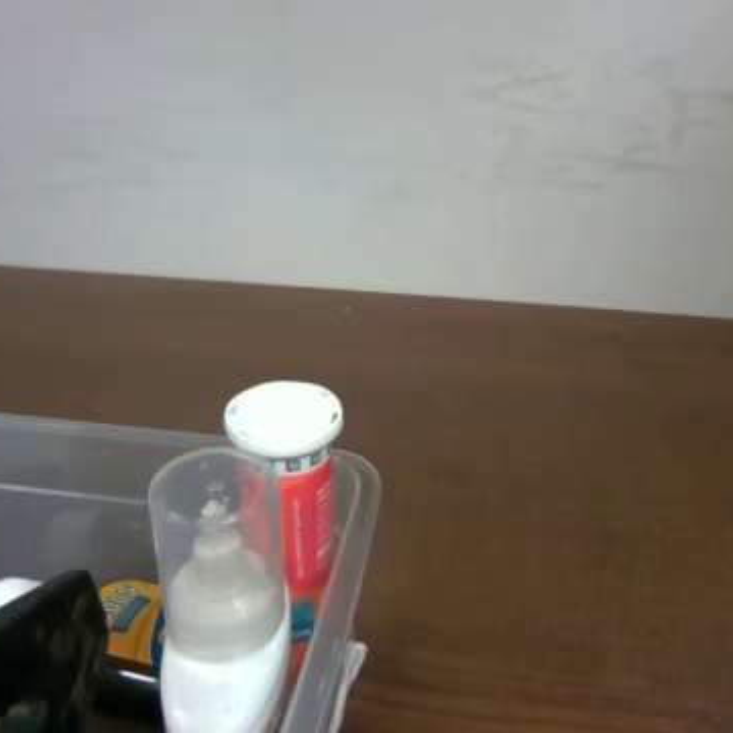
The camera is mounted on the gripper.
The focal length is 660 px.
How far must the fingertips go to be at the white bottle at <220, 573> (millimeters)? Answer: 78 mm
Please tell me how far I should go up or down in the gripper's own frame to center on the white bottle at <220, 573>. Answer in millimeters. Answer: down 38 mm
